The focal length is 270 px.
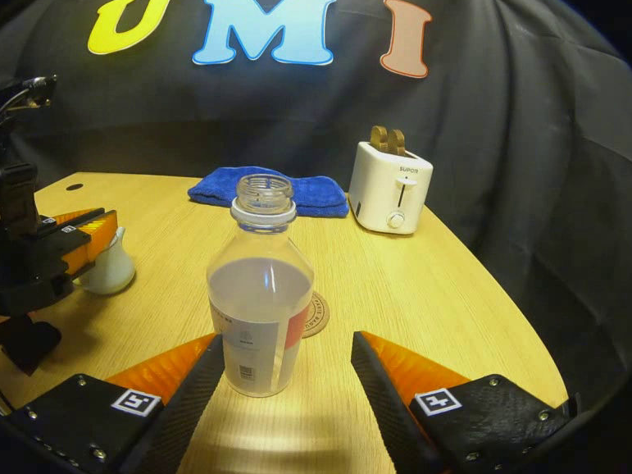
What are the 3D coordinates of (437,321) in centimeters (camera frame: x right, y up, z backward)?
(15.3, -11.8, -28.6)

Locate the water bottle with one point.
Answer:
(259,286)

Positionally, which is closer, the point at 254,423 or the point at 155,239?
the point at 254,423

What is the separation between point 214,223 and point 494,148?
70.6 centimetres

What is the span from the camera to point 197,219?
0.430 m

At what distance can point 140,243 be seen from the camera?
1.104 feet

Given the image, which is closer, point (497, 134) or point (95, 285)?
point (95, 285)

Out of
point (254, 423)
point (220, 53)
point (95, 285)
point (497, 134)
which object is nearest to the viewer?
point (254, 423)

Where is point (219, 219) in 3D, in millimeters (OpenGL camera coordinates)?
(-171, 35, -442)

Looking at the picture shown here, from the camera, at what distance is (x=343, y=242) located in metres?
0.427

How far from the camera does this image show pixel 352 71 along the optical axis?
48.3cm

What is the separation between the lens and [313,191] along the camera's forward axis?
537 millimetres

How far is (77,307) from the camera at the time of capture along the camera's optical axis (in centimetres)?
20.0

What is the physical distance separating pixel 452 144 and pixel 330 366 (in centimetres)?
63.5

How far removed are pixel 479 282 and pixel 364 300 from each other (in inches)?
8.71

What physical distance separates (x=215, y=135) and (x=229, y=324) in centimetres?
56.5

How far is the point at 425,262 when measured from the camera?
0.404 metres

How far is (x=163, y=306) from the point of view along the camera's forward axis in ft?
0.806

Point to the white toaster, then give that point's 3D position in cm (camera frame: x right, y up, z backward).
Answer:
(391, 186), at (12.7, 9.3, -41.6)
